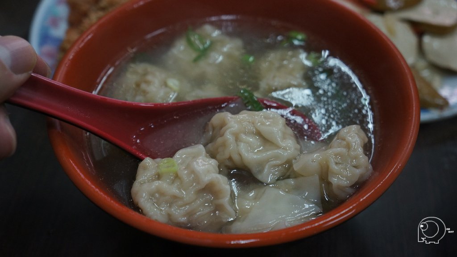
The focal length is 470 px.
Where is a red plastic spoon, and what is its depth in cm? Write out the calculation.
Position in the image: (139, 117)
Edge pixels: (7, 101), (318, 133)
Span in the image = sqrt((318 - 7)^2 + (133 - 101)^2) = 313 px
True span: about 12.2 cm
Depth = focal length * true span / span in the image = 470 * 12.2 / 313 = 18.3 cm
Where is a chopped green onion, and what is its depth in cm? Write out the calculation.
Position in the image: (197, 43)
Edge pixels: (189, 27), (204, 54)
Span in the image = sqrt((204 - 189)^2 + (54 - 27)^2) = 31 px
True span: about 1.5 cm
Depth = focal length * true span / span in the image = 470 * 1.5 / 31 = 22.7 cm
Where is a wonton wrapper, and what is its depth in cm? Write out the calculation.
Position in the image: (184, 192)
Edge pixels: (135, 180), (231, 203)
Span in the image = sqrt((231 - 135)^2 + (203 - 180)^2) = 99 px
True span: about 3.6 cm
Depth = focal length * true span / span in the image = 470 * 3.6 / 99 = 17.1 cm
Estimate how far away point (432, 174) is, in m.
0.230
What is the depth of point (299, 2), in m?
0.222
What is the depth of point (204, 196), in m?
0.171
